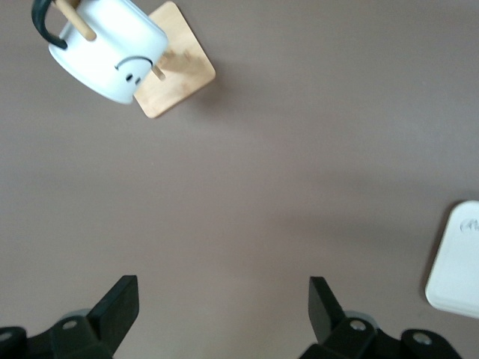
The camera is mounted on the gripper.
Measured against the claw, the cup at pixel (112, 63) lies left.
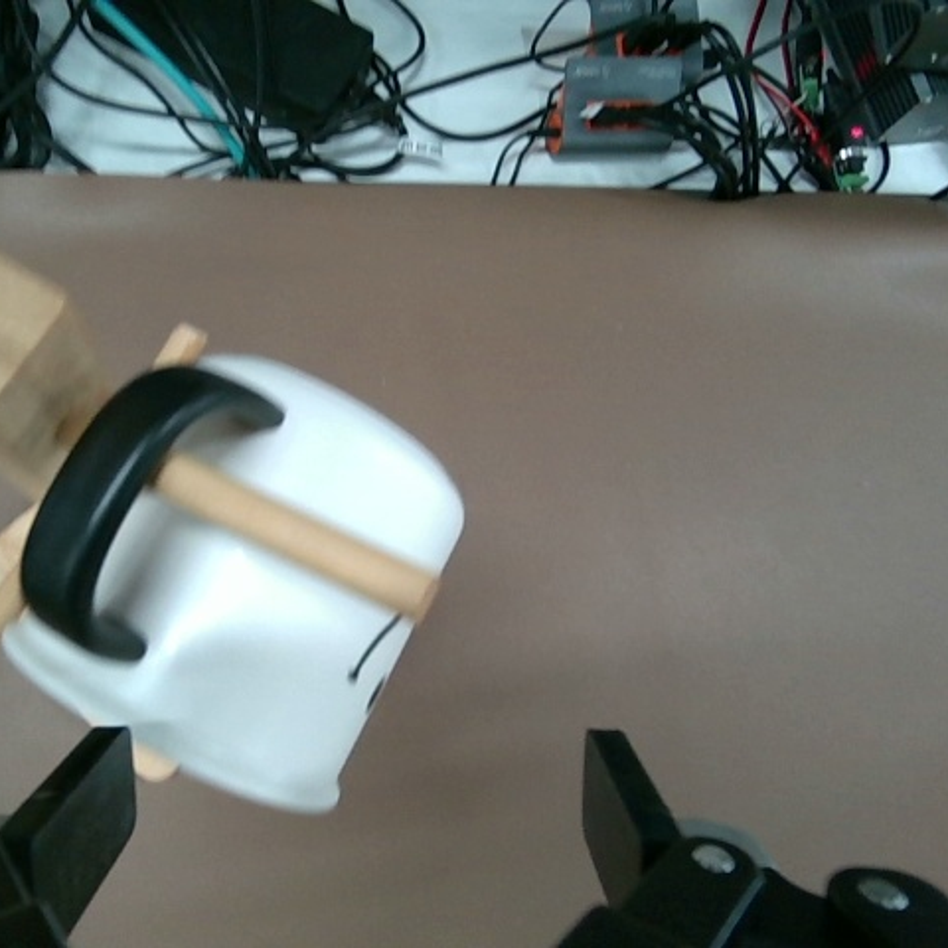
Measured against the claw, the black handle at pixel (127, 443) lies left.
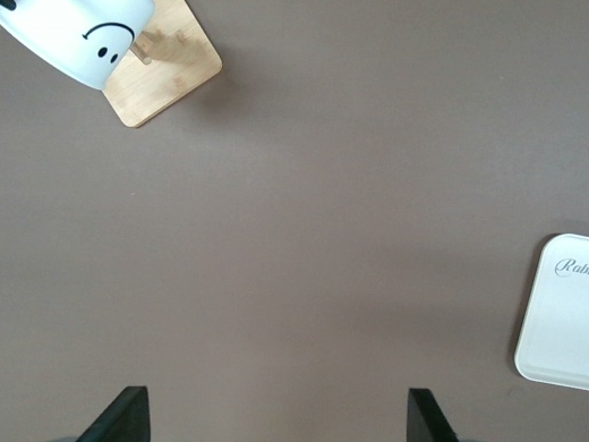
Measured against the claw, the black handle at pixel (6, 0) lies left.
